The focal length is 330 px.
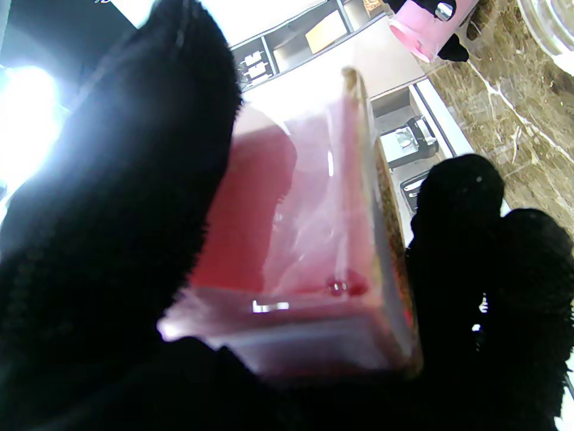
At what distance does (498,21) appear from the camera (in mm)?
298

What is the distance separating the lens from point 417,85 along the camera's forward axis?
28.50 inches

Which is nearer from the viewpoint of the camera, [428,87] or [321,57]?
[428,87]

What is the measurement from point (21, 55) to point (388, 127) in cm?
323.0

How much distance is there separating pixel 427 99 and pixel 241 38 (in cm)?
67.6

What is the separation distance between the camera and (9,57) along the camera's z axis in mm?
2722

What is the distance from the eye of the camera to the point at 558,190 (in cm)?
31.5

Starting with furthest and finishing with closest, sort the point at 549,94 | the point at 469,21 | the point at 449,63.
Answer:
the point at 449,63, the point at 469,21, the point at 549,94

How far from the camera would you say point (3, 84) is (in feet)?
8.836

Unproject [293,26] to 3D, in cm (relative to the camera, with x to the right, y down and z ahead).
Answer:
(2.2, -56.9, 99.4)

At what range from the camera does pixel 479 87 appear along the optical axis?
40.4 centimetres

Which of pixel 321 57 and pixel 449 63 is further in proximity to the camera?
pixel 321 57

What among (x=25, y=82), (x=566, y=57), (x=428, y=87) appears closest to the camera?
(x=566, y=57)

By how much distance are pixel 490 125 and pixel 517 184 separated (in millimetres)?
86

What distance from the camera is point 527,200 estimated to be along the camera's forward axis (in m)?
0.395

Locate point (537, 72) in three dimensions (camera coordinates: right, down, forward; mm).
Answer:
(225, -129, 272)

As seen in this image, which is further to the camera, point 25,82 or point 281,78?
point 25,82

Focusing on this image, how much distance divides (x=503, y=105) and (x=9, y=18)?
3.635m

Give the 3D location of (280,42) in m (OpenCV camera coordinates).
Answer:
(-0.016, -0.519, 0.996)

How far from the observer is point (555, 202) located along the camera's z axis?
33.2 cm

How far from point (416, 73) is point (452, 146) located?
229mm

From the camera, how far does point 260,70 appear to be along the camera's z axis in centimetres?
99.6

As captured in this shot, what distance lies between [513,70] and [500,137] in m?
0.110
